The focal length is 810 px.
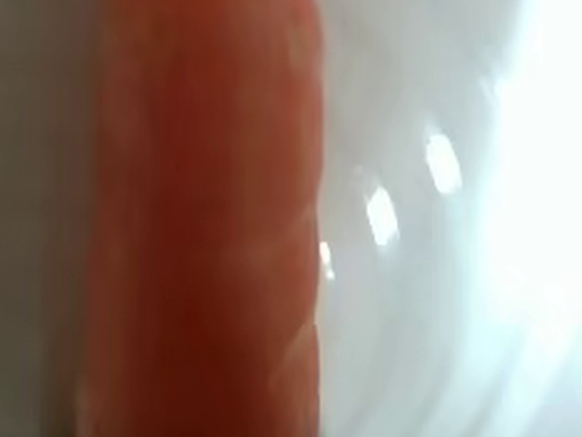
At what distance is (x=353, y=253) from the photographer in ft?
0.27

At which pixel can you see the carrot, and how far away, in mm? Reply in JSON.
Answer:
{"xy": [206, 191], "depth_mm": 67}

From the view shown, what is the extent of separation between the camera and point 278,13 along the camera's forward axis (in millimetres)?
66

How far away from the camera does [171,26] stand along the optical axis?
0.06 metres

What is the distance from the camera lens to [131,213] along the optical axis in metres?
0.07

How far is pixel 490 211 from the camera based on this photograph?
81 millimetres

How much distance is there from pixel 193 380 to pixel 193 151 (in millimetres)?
20

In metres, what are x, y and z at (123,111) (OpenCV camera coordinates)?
(-0.014, -0.009, 0.067)

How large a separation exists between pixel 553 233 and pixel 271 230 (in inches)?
1.19

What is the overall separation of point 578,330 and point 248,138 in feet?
0.14

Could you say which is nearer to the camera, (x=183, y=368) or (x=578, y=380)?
(x=183, y=368)

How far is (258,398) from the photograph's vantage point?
71 mm

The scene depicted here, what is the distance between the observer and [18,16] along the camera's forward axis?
0.07 meters

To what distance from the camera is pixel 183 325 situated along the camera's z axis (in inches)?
2.69

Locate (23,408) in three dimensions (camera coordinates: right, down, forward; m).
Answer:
(-0.029, 0.021, 0.085)
